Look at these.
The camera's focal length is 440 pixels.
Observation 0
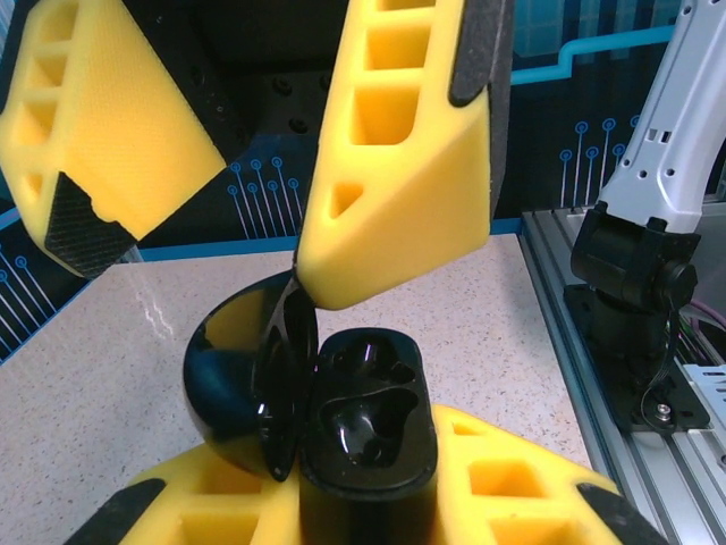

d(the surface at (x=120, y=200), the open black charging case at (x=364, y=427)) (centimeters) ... 8
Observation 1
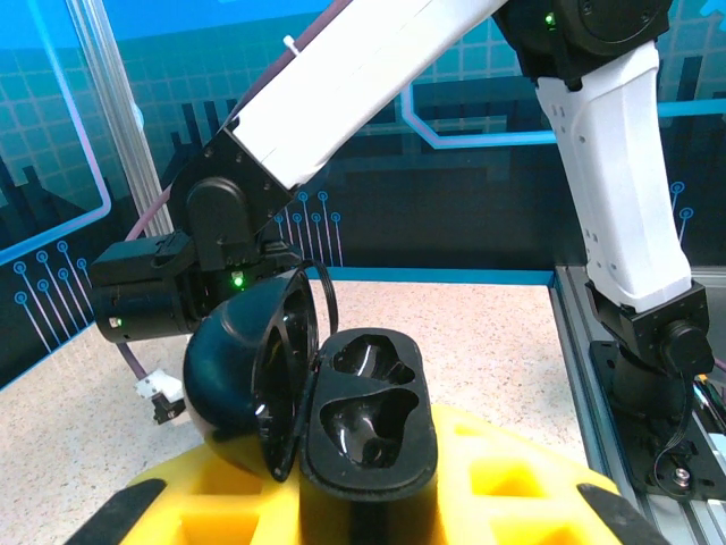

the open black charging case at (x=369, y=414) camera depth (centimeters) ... 7
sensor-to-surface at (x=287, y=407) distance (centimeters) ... 7
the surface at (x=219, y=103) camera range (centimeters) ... 73
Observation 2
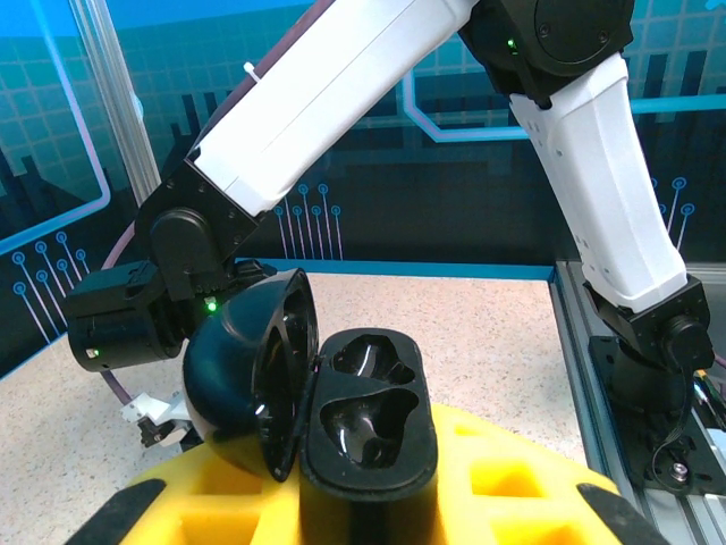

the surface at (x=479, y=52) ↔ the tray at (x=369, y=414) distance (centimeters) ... 29
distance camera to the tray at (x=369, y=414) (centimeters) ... 7
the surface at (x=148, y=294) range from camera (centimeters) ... 29
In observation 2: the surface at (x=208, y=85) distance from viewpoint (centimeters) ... 73
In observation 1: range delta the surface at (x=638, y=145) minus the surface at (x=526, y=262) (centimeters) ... -44
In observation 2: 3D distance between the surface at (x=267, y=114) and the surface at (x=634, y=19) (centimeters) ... 54
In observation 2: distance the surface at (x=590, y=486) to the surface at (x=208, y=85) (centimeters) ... 80
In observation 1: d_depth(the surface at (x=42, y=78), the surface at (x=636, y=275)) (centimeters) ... 32
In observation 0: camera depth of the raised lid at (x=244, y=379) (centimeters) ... 6
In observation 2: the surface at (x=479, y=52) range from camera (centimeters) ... 30
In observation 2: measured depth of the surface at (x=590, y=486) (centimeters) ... 6
